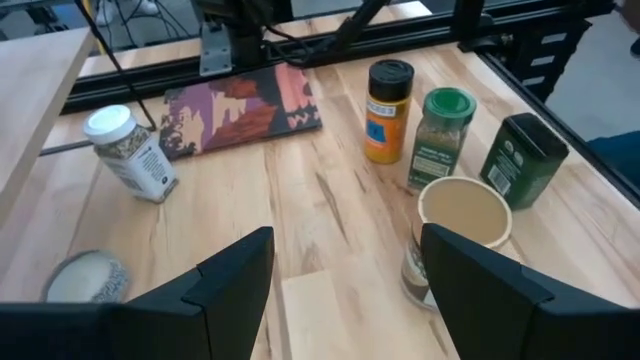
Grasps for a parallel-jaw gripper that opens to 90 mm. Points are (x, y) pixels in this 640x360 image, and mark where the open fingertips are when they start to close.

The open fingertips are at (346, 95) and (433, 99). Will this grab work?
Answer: Yes

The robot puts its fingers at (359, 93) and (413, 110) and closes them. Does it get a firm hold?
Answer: Yes

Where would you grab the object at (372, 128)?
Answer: [[356, 95], [421, 99]]

